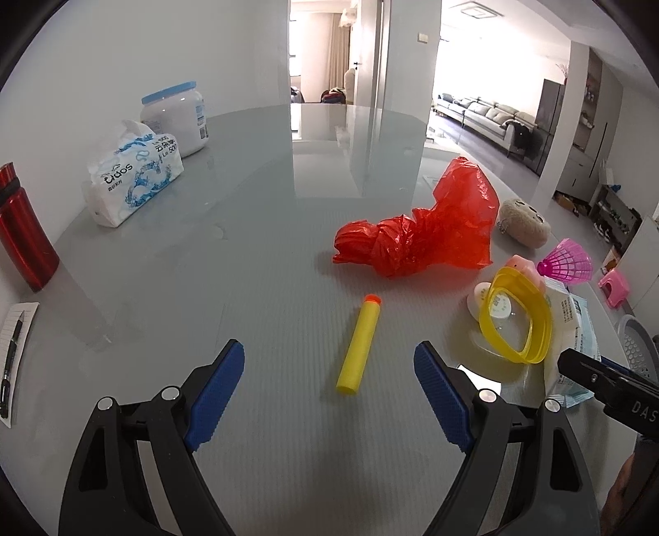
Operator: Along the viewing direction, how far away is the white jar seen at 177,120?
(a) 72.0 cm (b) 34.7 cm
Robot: b
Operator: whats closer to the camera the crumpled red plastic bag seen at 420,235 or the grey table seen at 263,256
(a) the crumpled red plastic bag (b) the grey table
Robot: a
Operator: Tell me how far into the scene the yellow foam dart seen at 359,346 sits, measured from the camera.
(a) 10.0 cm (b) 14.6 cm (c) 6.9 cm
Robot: b
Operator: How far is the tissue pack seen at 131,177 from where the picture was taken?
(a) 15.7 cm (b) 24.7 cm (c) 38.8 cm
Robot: b
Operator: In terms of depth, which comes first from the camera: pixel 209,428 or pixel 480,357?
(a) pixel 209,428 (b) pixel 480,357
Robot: a
